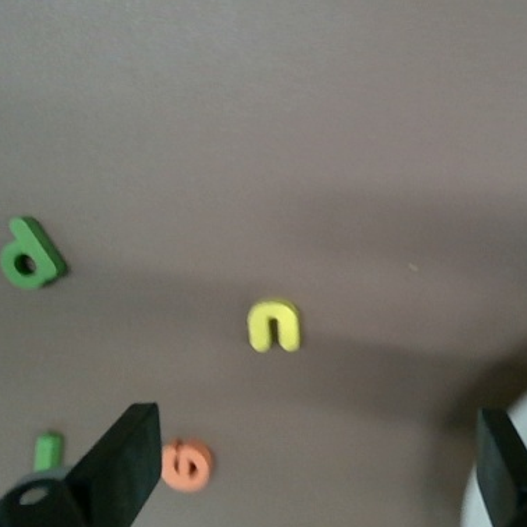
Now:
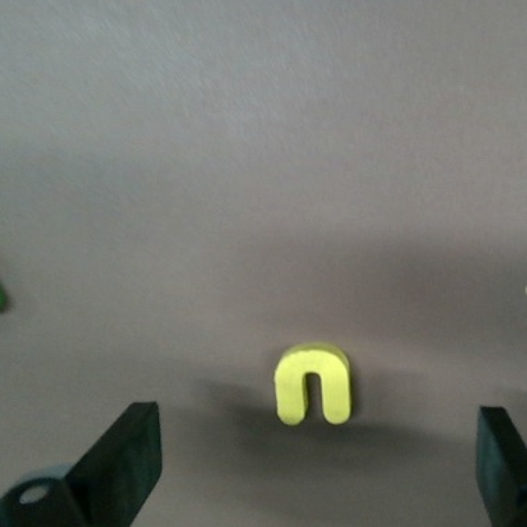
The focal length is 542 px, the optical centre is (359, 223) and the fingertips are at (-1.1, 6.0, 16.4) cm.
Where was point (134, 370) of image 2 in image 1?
[154, 315]
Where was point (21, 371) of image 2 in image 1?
[79, 315]
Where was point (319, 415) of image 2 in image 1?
[279, 346]
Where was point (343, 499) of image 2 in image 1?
[296, 398]
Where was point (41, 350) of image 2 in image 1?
[92, 301]
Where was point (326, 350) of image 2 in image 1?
[282, 303]
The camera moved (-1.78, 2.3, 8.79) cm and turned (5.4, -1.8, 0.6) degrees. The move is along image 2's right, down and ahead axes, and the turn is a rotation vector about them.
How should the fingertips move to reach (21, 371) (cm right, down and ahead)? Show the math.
In image 1: (79, 315)
Lens distortion: small
Corrected for the turn = (79, 315) rotated by (-5.4, 1.8, -0.6) degrees = (96, 370)
Shift in x = 96 - 21 = 75 px
Pixels from centre = 96 - 359 = -263 px
Depth = (focal length * move right - pixels from centre * move ahead) / shift = (542 * (-1.78) - (-263) * 8.79) / 75 = (-964.76 - (-2311.77)) / 75 = 1347.01 / 75 = 18.0 cm
Right of the camera = (x - centre x) * depth / focal length = (21 - 359) * 18.0 / 542 = -11.2 cm
Down from the camera = (y - centre y) * depth / focal length = (371 - 223) * 18.0 / 542 = 4.9 cm
From the fingertips = (right, down, depth) - fingertips = (-11.2, 4.9, 18.0) - (-1.1, 6.0, 16.4) = (-10.1, -1.1, 1.6) cm
Between the fingers? no
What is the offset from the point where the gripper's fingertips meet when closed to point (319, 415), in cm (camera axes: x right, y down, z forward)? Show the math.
In image 1: (279, 346)
Lens distortion: small
Corrected for the turn = (279, 346) rotated by (-5.4, 1.8, -0.6) degrees = (296, 401)
Shift in x = 296 - 319 = -23 px
Pixels from centre = 296 - 359 = -63 px
Depth = (focal length * move right - pixels from centre * move ahead) / shift = (542 * (-1.78) - (-63) * 8.79) / (-23) = (-964.76 - (-553.77)) / (-23) = -410.99 / (-23) = 17.9 cm
Right of the camera = (x - centre x) * depth / focal length = (319 - 359) * 17.9 / 542 = -1.3 cm
Down from the camera = (y - centre y) * depth / focal length = (415 - 223) * 17.9 / 542 = 6.3 cm
From the fingertips = (right, down, depth) - fingertips = (-1.3, 6.3, 17.9) - (-1.1, 6.0, 16.4) = (-0.2, 0.3, 1.5) cm
Between the fingers? maybe
